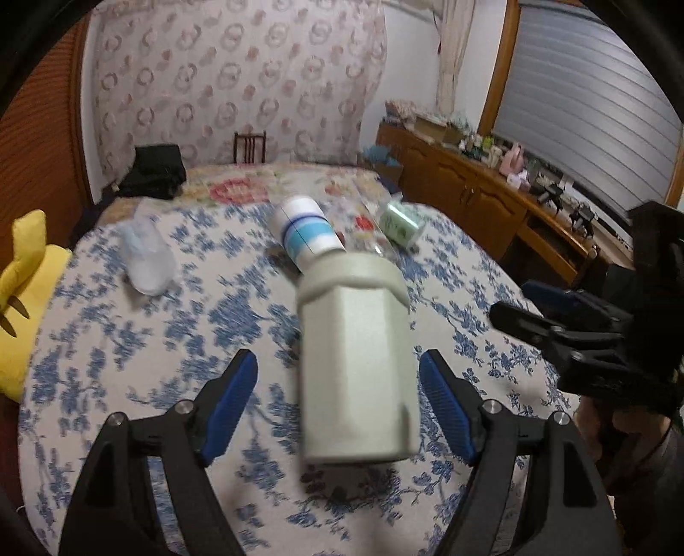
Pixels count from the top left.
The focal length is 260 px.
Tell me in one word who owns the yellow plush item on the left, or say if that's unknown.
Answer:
Unknown
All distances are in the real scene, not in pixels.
Distance from the point at (217, 131) to the point at (431, 202)? Reply in plain English.
Answer:
Around 1.61m.
how far the cream cup at (357, 368) from the point at (206, 136)
Reply in plain English.
Answer:
About 2.04m, straight-line.
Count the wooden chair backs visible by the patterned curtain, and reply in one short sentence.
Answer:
There is one wooden chair back by the patterned curtain.
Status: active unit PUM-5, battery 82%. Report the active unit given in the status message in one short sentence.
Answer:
The active unit is PUM-5.
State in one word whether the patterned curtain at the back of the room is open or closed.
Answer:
Closed
how far apart the point at (480, 411) and the point at (314, 192)
Reply in plain English.
Answer:
Somewhere around 1.12m.
